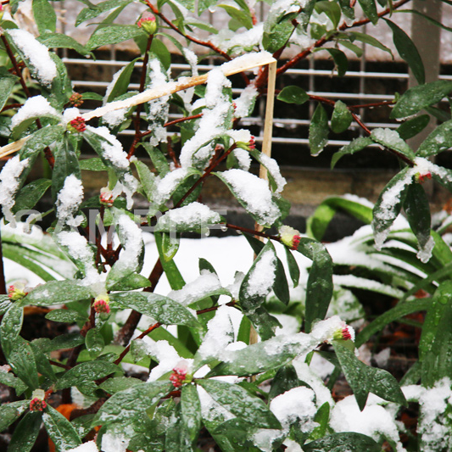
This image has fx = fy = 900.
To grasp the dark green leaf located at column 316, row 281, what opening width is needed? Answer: 2.0 cm
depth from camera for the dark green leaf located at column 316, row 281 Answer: 76.2 cm
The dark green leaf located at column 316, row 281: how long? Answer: 7.5 cm
